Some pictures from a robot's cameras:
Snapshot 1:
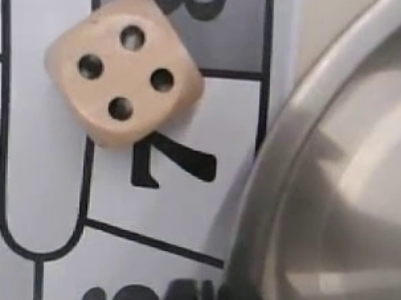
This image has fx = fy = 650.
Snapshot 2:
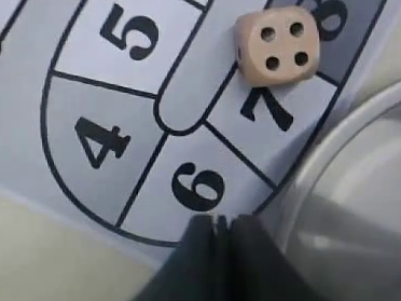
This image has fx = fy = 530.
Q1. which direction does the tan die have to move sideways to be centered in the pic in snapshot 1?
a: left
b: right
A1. b

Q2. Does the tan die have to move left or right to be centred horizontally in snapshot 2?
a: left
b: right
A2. a

